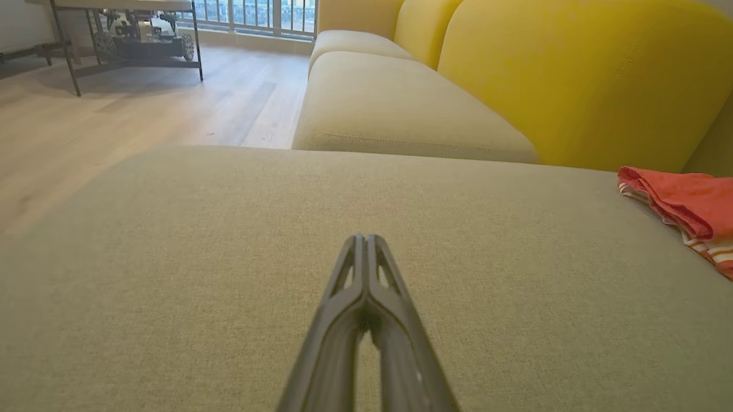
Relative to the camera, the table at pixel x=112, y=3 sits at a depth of 1597 millimeters.
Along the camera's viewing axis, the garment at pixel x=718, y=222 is 338 millimeters out.
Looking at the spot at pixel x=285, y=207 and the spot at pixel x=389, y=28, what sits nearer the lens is the spot at pixel x=285, y=207.
